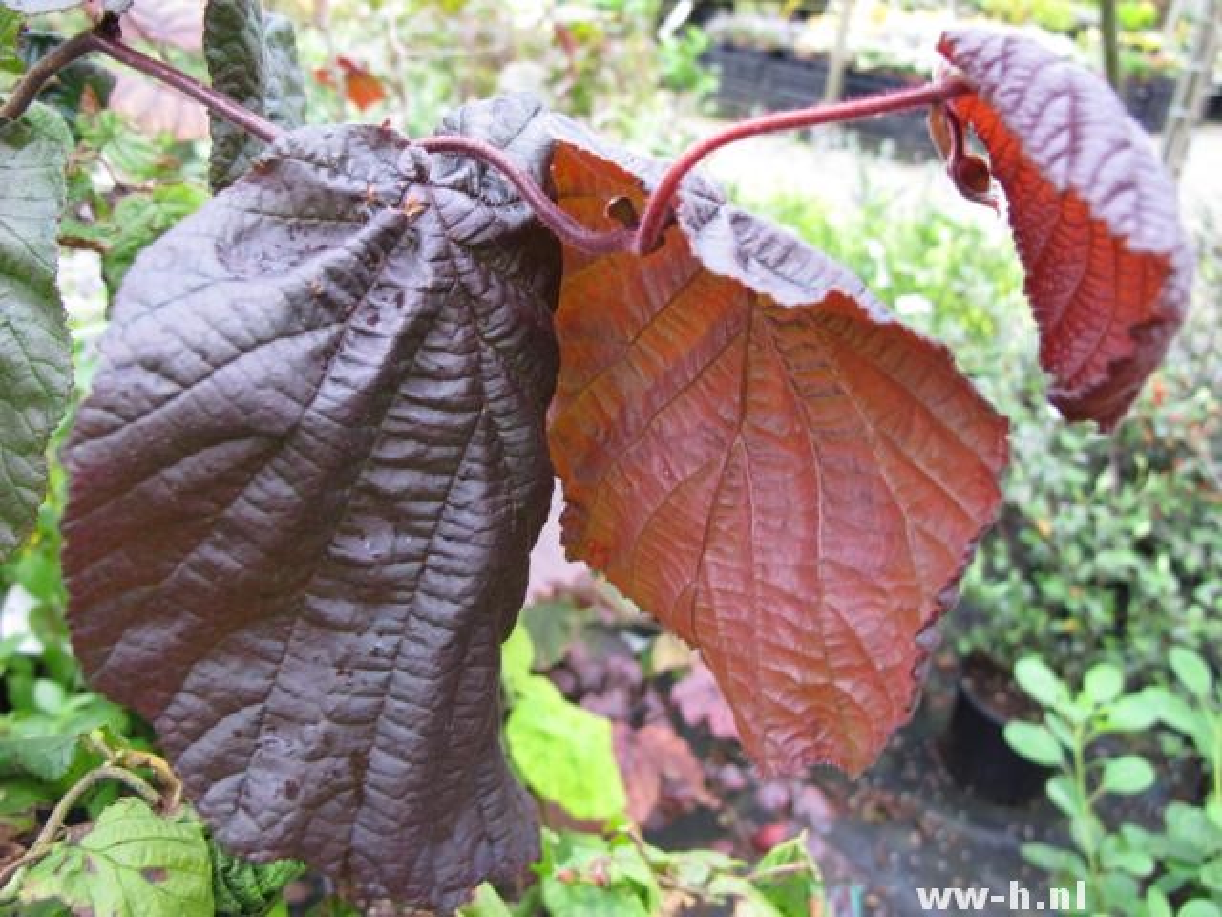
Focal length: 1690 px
Need the closer of the green leaf at 564,751 and the large purple-brown leaf at 329,501 to the camera.
The large purple-brown leaf

Does the camera see the curled red leaf at 762,465 at a greater distance than the red stem at 770,127? Yes or no?
Yes

In this picture, how far from the camera is point 713,524? Use centimeters.
26.8cm

Give an estimate of the distance between the green leaf at 564,751 and the red stem at 770,127. Use centimeters.
28.9cm

Work out how far point 583,327 is from the camera's viewpoint. Use centimeters.
27.4cm

the depth at point 285,438? Use centimeters.
23.9cm

